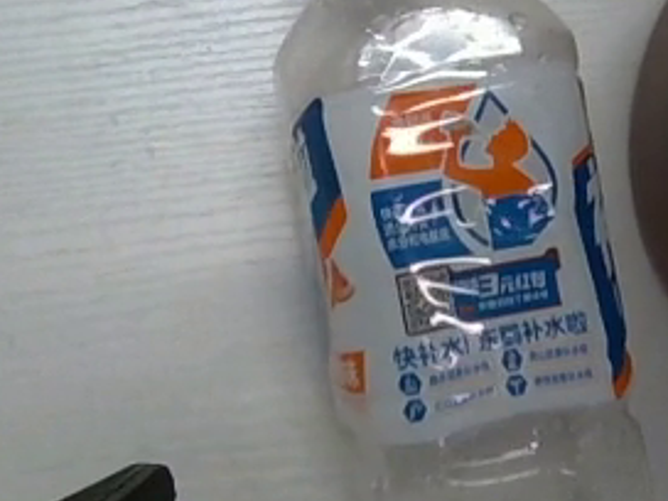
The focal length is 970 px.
Input: How far from the camera would you say the spot at pixel (462, 165) is, in inches? Digits only.
Output: 7.6
Input: I need to know if the spot at pixel (563, 40) is closer than 10 in to the camera. (Y/N)
Output: Y
Input: Which one is closer up, the spot at pixel (516, 300) or the spot at pixel (97, 205)?
Output: spot at pixel (516, 300)
Input: Which is farther out, the spot at pixel (541, 165) or the spot at pixel (84, 408)?
Output: spot at pixel (84, 408)
Input: Could you estimate how far the spot at pixel (639, 87) is from the camera, in inches? Digits only.
Output: 10.3
Input: need distance the spot at pixel (563, 40) to the spot at pixel (97, 205)
Answer in inches. Digits only.
Output: 4.7
Input: How much is the distance from the spot at pixel (462, 165) to the spot at pixel (84, 408), in inches? Digits only.
Output: 4.6
